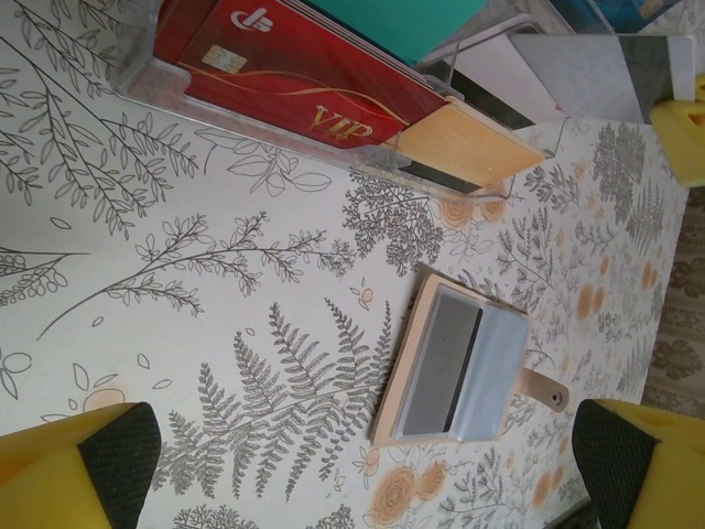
<question>Seen from the camera, which is farther off, the spot at x=488, y=378 or the spot at x=657, y=89?</question>
<answer>spot at x=488, y=378</answer>
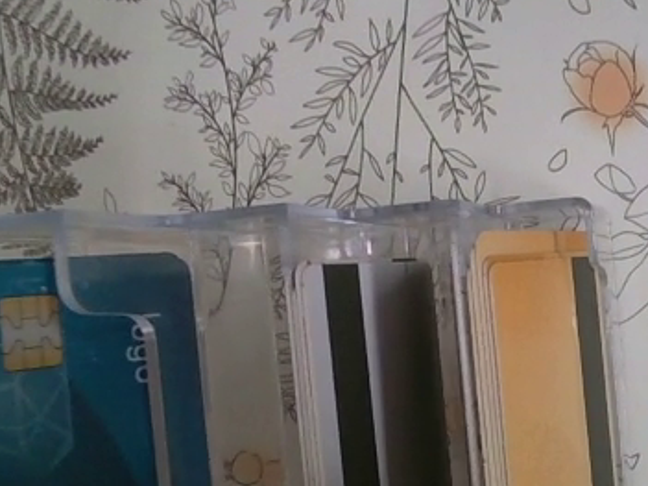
<question>Seen from the camera, which is farther off, the spot at x=170, y=32 or the spot at x=610, y=74?</question>
<answer>spot at x=170, y=32</answer>
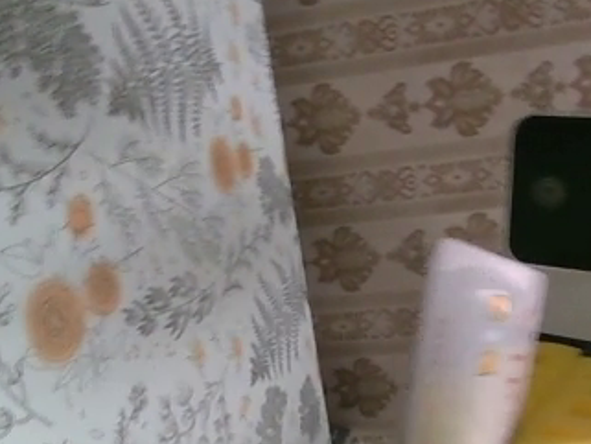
<question>Seen from the camera, which is farther off, the spot at x=159, y=360 or the spot at x=223, y=96?</question>
<answer>spot at x=223, y=96</answer>
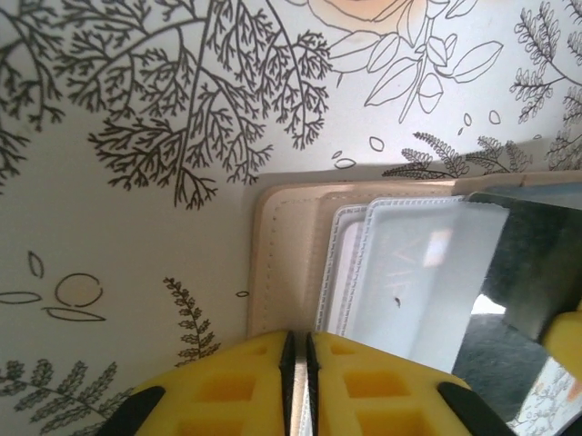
<question>Seen from the camera, which is farther off, the spot at x=88, y=241 or the spot at x=416, y=46?</question>
<answer>spot at x=416, y=46</answer>
